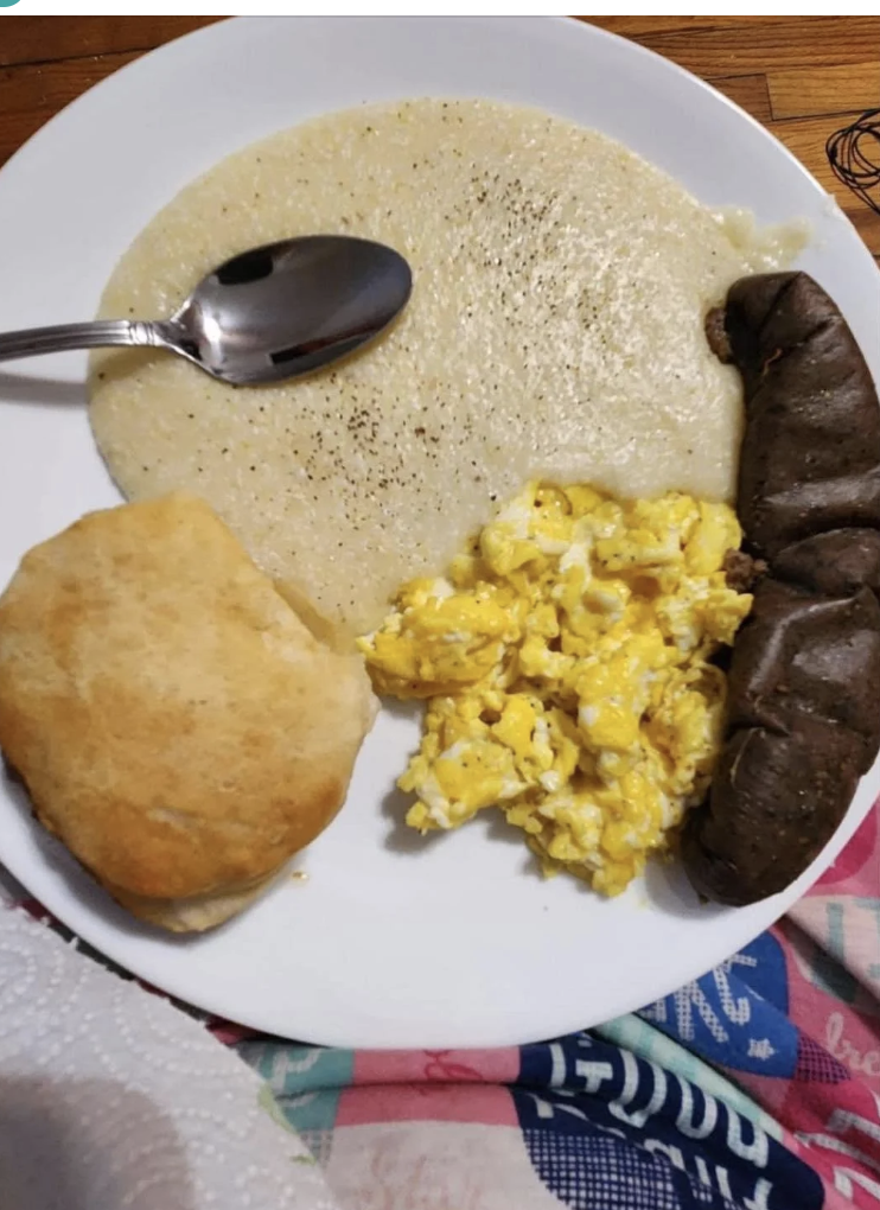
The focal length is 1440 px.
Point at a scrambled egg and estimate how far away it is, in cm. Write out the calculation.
Position in the image: (571, 675)
Opposite edges: (509, 821), (643, 501)
Apparent size = √((643 − 509)² + (821 − 501)²) = 347 px
Physical size ≈ 8.9 cm
Distance = focal length × physical size / apparent size = 1440 × 8.9 / 347 = 36.9 cm
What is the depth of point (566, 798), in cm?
36.8
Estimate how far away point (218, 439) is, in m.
0.374
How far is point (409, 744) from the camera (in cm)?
37.9
